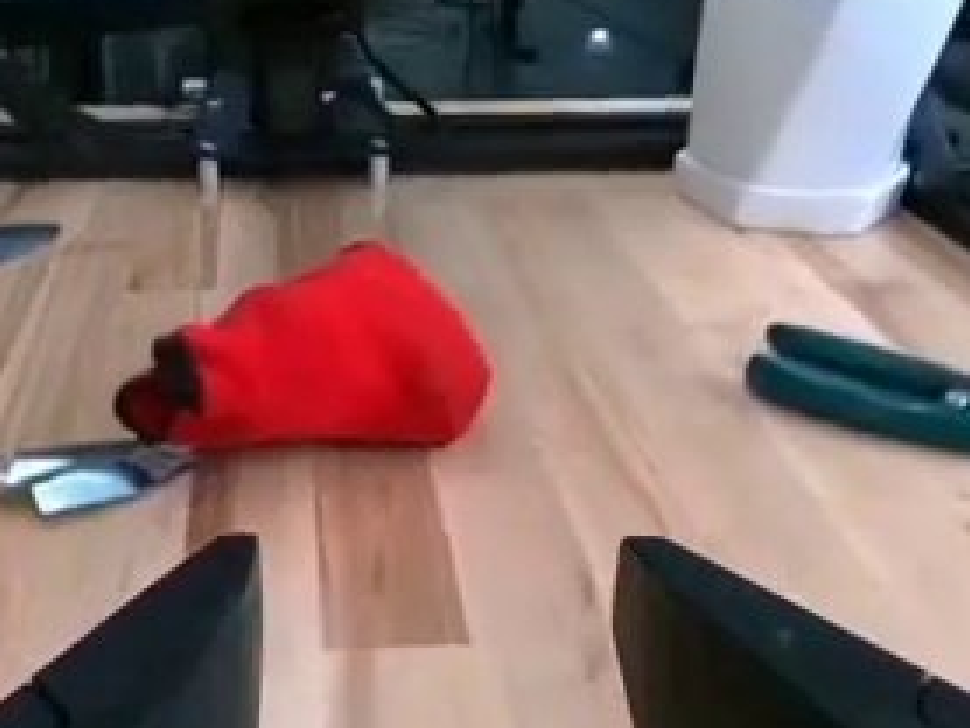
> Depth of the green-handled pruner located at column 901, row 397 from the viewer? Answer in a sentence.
The green-handled pruner located at column 901, row 397 sits 43.9 cm from the camera.
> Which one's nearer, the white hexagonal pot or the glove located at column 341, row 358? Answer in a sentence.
Of the two, the white hexagonal pot and the glove located at column 341, row 358, the one nearest the camera is the glove.
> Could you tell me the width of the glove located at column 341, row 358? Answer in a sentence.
The width across the glove located at column 341, row 358 works out to 6.0 cm.
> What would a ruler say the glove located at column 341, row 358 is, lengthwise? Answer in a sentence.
The estimate for the length of the glove located at column 341, row 358 is 12.1 cm.
